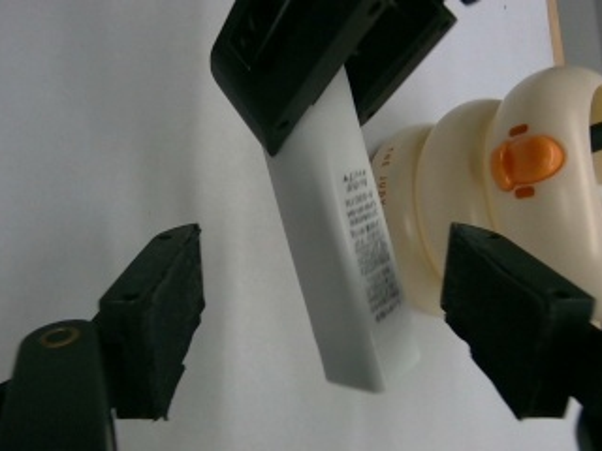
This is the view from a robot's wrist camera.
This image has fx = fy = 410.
<question>What distance is the surface at (467, 431) from the camera at?
(a) 0.236 m (b) 0.131 m</question>
<answer>(a)</answer>
<question>Distance of the surface at (95, 337) from the lens?
(a) 0.063 m (b) 0.039 m</question>
<answer>(a)</answer>
<question>Which of the surface at (484, 384) and the surface at (420, 421) is the camera farther from?
(a) the surface at (420, 421) (b) the surface at (484, 384)</question>
<answer>(b)</answer>
